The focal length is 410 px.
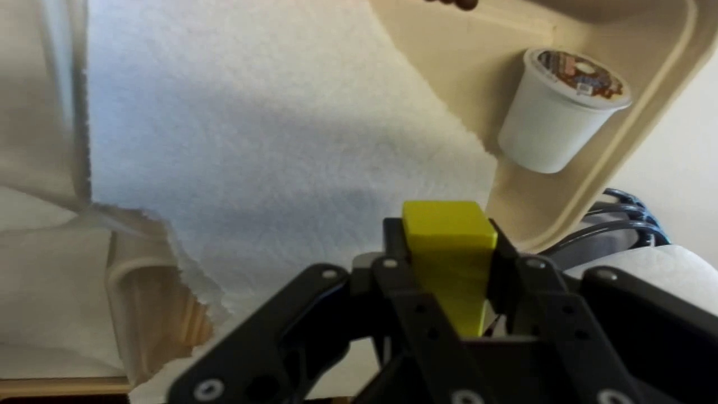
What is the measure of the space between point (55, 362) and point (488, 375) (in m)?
0.30

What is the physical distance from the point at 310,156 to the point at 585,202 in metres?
0.15

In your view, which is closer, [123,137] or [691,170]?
[123,137]

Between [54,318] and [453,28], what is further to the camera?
[54,318]

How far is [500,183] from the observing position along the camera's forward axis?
0.24 m

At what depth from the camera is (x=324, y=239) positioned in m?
0.21

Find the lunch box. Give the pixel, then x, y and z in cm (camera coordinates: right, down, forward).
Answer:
(521,210), at (9.4, 0.4, 24.1)

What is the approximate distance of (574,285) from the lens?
12.4 cm

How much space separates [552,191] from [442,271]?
0.369ft

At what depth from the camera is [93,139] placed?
148 millimetres

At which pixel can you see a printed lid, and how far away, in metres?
(580,75), 0.180 metres

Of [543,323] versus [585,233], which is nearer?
[543,323]

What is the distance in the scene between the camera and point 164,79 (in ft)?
0.50

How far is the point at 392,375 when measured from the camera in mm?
85

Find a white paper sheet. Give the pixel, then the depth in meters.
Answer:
(280, 123), 0.176 meters

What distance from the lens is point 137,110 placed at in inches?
5.94

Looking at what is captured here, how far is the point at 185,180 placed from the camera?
171 millimetres

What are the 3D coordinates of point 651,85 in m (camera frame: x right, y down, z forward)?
(0.131, -0.053, 0.186)

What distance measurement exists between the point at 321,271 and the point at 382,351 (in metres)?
0.03

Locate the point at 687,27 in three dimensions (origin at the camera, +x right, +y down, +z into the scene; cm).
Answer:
(13.7, -7.4, 17.3)
